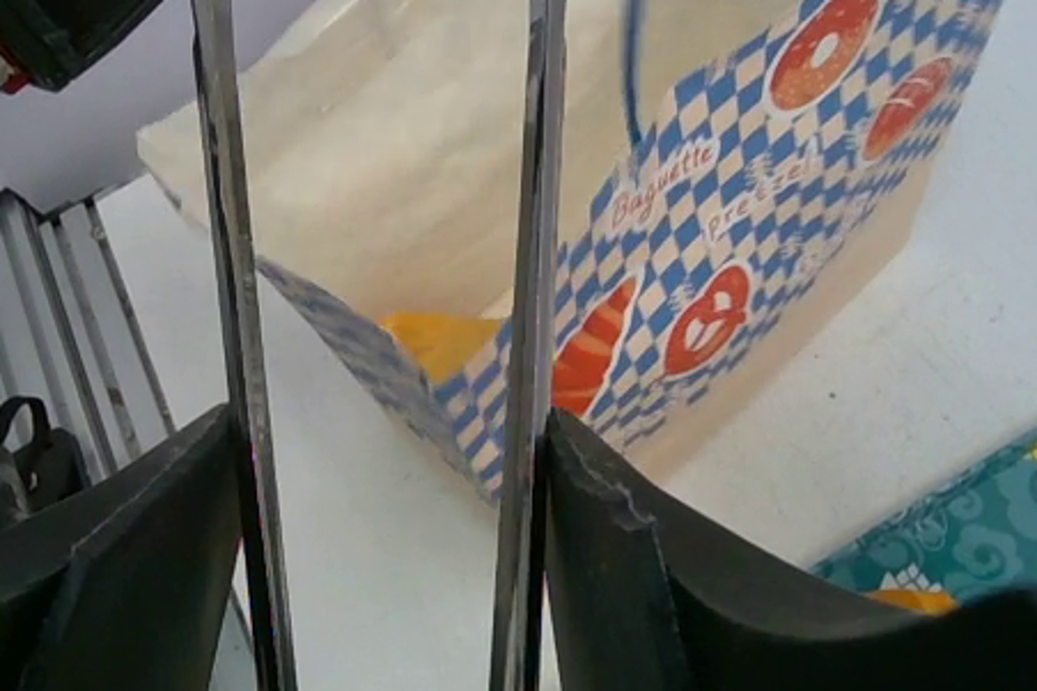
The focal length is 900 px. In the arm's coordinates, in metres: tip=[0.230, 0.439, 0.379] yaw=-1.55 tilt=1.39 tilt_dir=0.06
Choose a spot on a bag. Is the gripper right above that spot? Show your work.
Bag: pixel (716, 239)
Going straight down, the gripper lands at: (581, 688)
Error right in the picture ≈ 0.076 m
Error up in the picture ≈ 0.123 m
Picture right, in the arm's axes = (cos(yaw), sin(yaw)) = (cos(-1.55), sin(-1.55)) = (0.021, -1.000)
Picture up, in the arm's axes = (-sin(yaw), cos(yaw)) = (1.000, 0.021)
Move = error right × picture right + error up × picture up = 0.076 × (0.021, -1.000) + 0.123 × (1.000, 0.021) = (0.125, -0.073) m
New position = tip + move = (0.230, 0.439) + (0.125, -0.073) = (0.355, 0.366) m
Length of the move = √(0.125² + (-0.073)²) = 0.145 m
Lined up (within 0.02 m)? 0.145 ≥ 0.02, so no
